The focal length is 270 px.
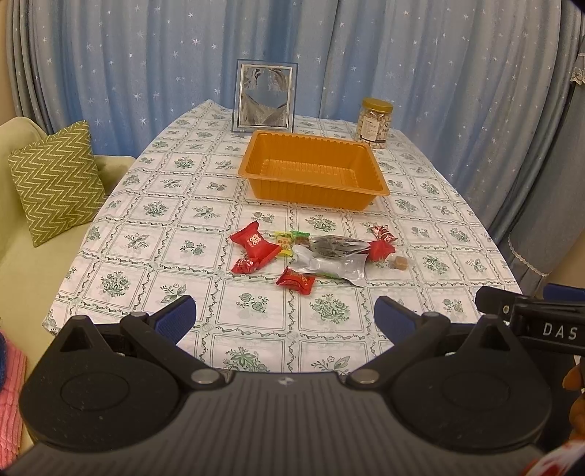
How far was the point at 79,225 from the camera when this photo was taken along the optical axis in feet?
2.806

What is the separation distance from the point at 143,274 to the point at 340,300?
0.926ft

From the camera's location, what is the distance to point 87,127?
821 mm

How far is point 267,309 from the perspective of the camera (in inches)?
13.35

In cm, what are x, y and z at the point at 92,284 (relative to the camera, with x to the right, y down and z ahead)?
(-28.3, 7.7, 32.2)

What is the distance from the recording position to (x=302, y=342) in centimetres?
30.8

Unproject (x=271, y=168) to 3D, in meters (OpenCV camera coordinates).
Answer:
(-0.032, -0.144, 0.609)

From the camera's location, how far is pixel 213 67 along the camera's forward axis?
2.800 ft

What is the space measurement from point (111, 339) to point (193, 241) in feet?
1.140

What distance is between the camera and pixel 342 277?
37.9 cm

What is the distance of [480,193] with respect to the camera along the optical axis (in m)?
1.236

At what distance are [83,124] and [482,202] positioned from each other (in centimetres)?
199.2

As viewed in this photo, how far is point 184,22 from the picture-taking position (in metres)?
0.725

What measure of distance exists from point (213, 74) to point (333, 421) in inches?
42.31

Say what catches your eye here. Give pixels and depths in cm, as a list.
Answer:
- empty orange tray (369,179): 53.9 cm
- brown caramel cube (399,263): 40.9 cm
- silver pouch (333,266): 37.8 cm
- green zigzag cushion (55,181): 73.2 cm
- red packet (256,244): 39.3 cm
- red round candy (380,251): 38.3 cm

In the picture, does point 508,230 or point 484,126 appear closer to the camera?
point 484,126

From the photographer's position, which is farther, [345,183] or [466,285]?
[345,183]

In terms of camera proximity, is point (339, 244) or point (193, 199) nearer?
point (339, 244)
